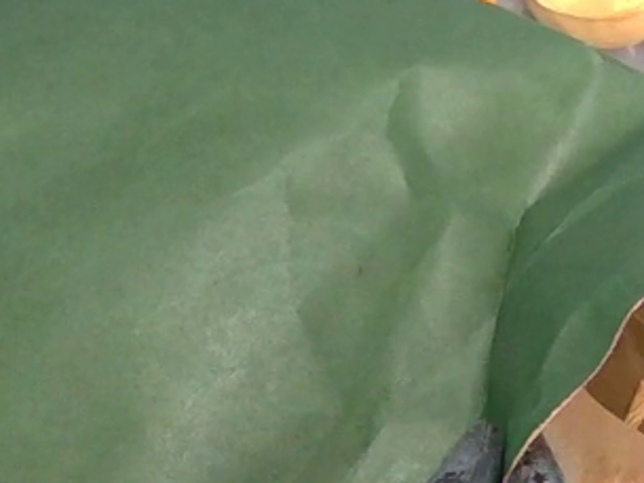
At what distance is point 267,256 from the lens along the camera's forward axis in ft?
0.697

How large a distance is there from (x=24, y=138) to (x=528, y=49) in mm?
122

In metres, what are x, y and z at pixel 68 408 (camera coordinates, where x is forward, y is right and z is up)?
(0.221, -0.055, -0.038)

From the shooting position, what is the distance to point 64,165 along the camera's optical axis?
9.35 inches

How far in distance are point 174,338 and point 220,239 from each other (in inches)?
0.96

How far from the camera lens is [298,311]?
20.8 cm

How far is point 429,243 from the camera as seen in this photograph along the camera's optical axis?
0.651 feet

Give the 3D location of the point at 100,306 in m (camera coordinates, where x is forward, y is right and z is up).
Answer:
(0.224, -0.048, -0.016)

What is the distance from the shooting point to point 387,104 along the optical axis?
0.709ft

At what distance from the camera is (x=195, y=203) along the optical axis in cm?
22.3

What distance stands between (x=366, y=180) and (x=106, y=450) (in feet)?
0.273

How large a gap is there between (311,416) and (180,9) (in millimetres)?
110

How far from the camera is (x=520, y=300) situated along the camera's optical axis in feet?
0.517

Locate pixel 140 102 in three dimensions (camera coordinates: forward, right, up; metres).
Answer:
(0.238, -0.041, 0.033)

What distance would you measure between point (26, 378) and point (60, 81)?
73 millimetres

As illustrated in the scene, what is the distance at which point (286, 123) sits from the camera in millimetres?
222

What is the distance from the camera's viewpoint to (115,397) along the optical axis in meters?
0.218

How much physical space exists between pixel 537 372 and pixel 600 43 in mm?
328
